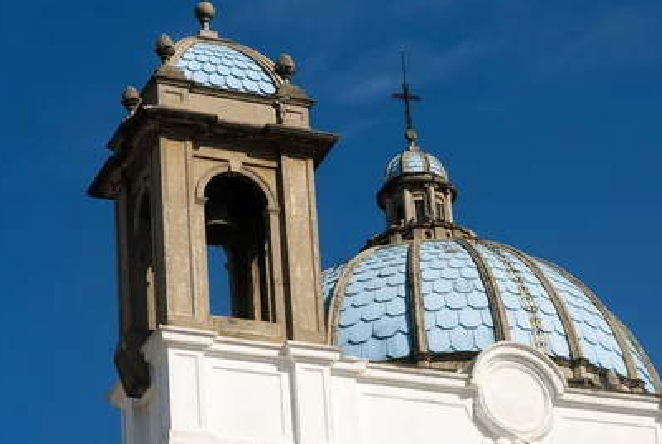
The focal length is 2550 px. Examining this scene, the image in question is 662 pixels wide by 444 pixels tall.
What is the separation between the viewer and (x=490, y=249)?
42.2 m

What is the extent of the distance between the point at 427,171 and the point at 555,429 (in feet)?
58.6

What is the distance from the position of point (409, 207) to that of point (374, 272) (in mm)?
4189

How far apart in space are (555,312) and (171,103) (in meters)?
14.2

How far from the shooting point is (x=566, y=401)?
28.1 meters

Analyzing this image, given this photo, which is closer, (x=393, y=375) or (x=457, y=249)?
(x=393, y=375)

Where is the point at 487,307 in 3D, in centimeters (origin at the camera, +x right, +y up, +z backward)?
(247, -134, -4010)

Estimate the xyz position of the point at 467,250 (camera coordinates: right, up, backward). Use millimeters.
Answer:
(2240, -475, -41737)

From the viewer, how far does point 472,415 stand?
27610 millimetres

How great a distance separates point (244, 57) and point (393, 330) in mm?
10682

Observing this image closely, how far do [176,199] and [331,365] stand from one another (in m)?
2.49

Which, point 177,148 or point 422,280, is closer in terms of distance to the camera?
point 177,148

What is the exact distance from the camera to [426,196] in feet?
148

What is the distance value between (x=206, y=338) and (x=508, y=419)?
12.0 feet

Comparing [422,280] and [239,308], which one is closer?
[239,308]

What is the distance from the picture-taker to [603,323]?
41.5 m

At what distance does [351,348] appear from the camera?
127ft

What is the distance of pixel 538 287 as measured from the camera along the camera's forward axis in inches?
1615

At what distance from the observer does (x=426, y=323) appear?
39.2 m

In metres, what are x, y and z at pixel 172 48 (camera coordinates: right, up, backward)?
(-1.78, 1.95, -28.73)

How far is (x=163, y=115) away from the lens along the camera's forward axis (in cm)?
2763
